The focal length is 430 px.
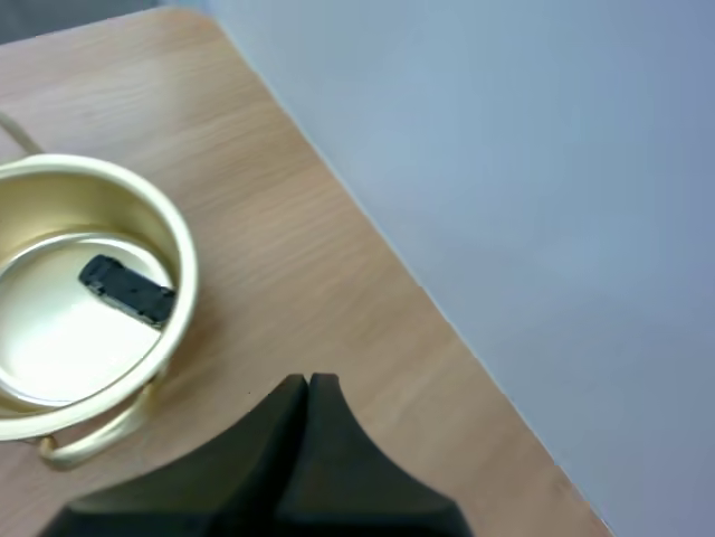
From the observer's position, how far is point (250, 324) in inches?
12.65

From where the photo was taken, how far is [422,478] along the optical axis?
0.306 meters

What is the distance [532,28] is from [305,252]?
22.9cm

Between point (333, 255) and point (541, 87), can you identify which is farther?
point (333, 255)

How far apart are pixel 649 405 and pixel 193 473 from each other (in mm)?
245

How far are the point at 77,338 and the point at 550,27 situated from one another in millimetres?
321

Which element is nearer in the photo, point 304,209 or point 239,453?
point 239,453

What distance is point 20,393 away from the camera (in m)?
0.267

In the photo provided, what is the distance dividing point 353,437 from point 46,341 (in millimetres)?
288

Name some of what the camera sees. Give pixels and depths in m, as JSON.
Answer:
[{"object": "pot", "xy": [79, 293], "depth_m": 0.298}, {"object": "car", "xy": [126, 289], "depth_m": 0.289}]

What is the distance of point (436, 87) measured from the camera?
231mm

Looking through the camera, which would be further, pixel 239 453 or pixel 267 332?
pixel 267 332

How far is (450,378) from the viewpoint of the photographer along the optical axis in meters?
0.338

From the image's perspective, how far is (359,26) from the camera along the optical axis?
0.255m

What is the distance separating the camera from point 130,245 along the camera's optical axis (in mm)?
314

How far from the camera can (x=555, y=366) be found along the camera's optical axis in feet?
0.898

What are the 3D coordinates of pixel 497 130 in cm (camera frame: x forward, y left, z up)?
(21.2, -6.8, 7.0)

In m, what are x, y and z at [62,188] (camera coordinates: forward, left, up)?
(0.280, 0.195, 0.055)
